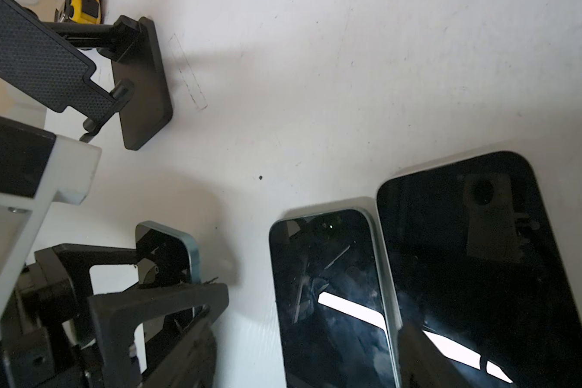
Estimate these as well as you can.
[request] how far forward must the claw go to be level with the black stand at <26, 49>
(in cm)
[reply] Around 16.8 centimetres.
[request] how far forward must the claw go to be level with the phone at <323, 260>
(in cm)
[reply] Around 6.7 centimetres.
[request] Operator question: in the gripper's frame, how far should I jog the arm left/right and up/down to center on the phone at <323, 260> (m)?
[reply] Right 0.012 metres, then down 0.033 metres.
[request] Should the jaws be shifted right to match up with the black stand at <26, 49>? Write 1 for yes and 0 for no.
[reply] 0
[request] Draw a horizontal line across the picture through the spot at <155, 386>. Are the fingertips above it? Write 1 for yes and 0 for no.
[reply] 1.
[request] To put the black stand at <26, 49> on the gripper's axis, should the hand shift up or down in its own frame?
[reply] Up.
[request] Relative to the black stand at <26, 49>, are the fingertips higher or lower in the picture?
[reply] Lower.
